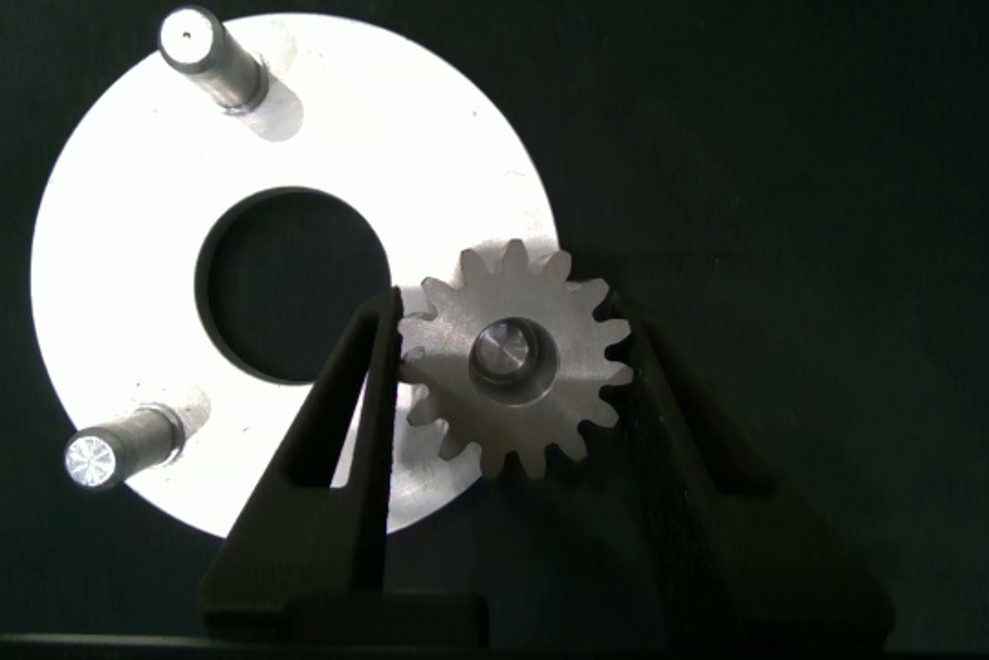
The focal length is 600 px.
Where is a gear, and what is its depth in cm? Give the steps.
Location: (517, 376)
Opposite edges: (511, 241), (519, 457)
Size in pixels = sqrt((519 - 511)**2 + (457 - 241)**2) = 216 px
Actual size ~ 4.0 cm
Distance = focal length * actual size / size in pixels = 600 * 4.0 / 216 = 11.1 cm
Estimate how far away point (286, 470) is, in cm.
8.0
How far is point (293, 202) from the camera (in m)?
0.159
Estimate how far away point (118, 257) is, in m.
0.153
